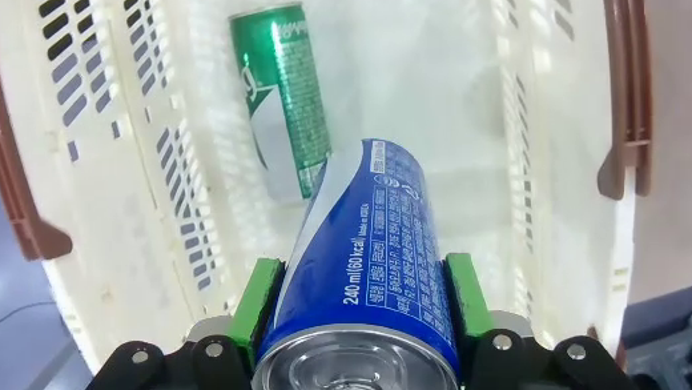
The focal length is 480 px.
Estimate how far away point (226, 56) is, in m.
0.350
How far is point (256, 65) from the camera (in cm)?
30.0
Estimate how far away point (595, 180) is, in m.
0.170
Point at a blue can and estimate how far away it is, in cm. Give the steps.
Position in the image: (362, 244)
Endpoints: (278, 293), (447, 293)
Span in the image = 447 - 278 = 169 px
Real span ~ 4.4 cm
Depth = focal length * real span / span in the image = 480 * 4.4 / 169 = 12.5 cm
